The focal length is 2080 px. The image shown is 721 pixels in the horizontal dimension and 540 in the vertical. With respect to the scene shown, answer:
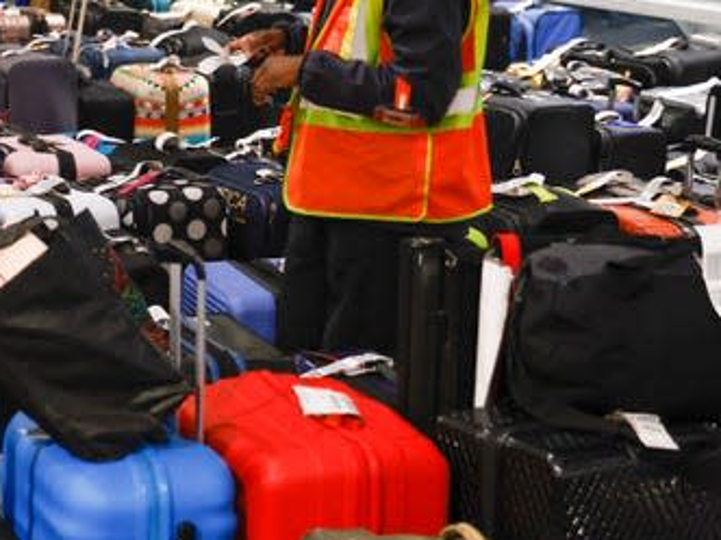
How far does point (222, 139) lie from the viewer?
7677 mm

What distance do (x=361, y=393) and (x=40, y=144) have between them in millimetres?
2742

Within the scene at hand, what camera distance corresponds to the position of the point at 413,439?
328 centimetres

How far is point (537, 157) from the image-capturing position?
6423mm

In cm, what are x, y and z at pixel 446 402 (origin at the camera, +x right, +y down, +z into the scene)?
(14, 21, 336)

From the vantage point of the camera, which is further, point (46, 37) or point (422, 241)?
point (46, 37)

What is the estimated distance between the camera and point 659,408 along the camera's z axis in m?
3.17

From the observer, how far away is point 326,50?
161 inches

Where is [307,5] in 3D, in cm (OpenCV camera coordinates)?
(-27, -135, 1059)

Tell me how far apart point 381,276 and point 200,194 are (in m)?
1.39

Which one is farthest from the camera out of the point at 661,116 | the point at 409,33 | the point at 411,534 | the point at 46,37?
the point at 46,37

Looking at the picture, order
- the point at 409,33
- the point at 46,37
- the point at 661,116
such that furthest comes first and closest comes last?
the point at 46,37, the point at 661,116, the point at 409,33

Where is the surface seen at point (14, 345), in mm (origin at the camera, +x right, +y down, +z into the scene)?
(-531, 116, 3173)

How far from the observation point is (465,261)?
332cm

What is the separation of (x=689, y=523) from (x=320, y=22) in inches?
57.6

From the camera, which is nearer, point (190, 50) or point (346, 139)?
point (346, 139)

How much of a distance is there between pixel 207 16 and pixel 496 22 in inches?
62.7

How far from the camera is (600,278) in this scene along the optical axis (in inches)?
123

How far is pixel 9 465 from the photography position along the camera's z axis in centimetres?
331

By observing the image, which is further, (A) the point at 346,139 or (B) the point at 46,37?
(B) the point at 46,37

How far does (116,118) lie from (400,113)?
3.55 metres

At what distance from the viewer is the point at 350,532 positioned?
9.61ft

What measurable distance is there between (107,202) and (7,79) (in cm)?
192
